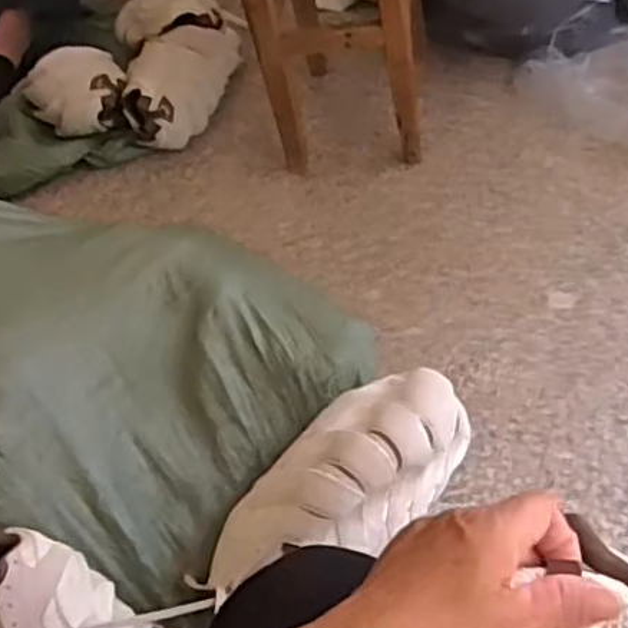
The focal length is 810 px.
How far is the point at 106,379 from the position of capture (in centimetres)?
83.6

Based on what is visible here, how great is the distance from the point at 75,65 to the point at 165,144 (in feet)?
0.615

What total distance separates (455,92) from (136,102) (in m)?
0.526

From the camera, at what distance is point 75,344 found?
81.4cm

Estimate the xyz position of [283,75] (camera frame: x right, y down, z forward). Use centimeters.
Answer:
(-4.4, -34.4, 116.2)

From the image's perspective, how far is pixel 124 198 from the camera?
52.38 inches

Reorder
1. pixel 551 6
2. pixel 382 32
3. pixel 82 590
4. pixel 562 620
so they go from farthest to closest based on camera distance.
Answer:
pixel 551 6
pixel 382 32
pixel 82 590
pixel 562 620

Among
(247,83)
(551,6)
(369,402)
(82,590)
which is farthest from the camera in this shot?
(247,83)

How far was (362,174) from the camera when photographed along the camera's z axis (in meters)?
1.278

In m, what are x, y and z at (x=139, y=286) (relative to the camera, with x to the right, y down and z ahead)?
(-0.184, -0.030, 0.870)

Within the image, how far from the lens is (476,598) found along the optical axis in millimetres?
307

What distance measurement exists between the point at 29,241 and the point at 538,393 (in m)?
0.608

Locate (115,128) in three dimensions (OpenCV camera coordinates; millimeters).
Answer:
(-331, -312, 1373)

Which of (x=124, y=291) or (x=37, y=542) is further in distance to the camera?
(x=124, y=291)

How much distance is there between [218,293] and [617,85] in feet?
2.655

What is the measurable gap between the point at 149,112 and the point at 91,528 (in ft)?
2.362

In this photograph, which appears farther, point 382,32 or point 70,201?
point 70,201

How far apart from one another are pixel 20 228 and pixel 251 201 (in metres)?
0.458

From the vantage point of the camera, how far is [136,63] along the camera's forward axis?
4.583 feet

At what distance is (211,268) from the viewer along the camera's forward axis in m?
0.892

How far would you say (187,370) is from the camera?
87.0 cm

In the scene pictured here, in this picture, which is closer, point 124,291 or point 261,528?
point 261,528

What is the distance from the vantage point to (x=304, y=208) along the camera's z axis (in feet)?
4.105
